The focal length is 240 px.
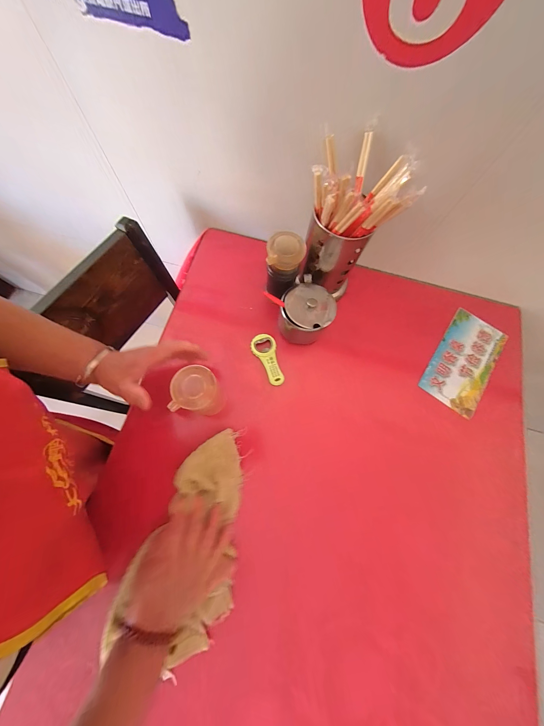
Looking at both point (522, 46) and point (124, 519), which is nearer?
point (522, 46)

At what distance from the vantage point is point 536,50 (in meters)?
0.231

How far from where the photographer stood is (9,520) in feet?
0.656

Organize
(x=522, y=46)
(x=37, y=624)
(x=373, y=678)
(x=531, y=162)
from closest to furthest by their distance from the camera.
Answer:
(x=37, y=624), (x=522, y=46), (x=531, y=162), (x=373, y=678)

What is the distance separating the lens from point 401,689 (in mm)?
343

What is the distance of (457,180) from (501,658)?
67.9 centimetres

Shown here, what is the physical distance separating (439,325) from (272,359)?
356mm

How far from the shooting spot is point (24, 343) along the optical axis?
284 millimetres

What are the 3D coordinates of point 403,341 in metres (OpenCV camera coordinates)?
(0.266, -0.047, 0.495)

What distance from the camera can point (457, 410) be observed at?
45.5 cm

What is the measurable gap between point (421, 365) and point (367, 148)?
369 mm

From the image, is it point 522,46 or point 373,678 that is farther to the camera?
point 373,678

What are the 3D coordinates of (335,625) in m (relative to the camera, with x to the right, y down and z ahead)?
(0.090, 0.375, 0.359)

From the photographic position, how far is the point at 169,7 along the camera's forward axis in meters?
0.236

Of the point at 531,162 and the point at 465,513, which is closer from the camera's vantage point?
the point at 531,162

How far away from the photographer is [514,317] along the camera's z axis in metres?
0.517

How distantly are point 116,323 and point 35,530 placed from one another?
38.6cm

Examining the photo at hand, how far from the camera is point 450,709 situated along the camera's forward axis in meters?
0.341

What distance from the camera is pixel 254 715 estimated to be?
33.4 centimetres

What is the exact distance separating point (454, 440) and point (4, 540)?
0.585 m

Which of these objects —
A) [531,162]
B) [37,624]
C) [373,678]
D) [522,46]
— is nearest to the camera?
[37,624]

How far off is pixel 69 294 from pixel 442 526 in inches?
28.24

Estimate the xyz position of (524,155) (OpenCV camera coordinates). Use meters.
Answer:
(0.317, -0.262, 0.304)
